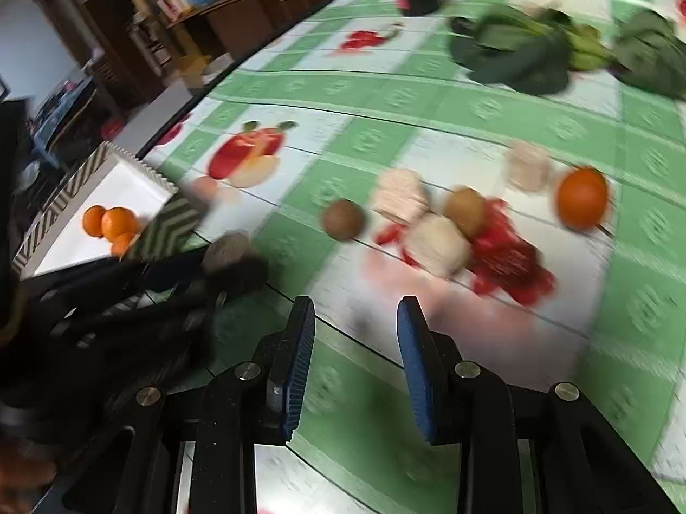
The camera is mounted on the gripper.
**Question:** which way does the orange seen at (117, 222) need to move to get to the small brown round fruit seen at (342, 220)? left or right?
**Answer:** right

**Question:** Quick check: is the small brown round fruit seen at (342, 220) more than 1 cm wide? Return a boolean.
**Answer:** true

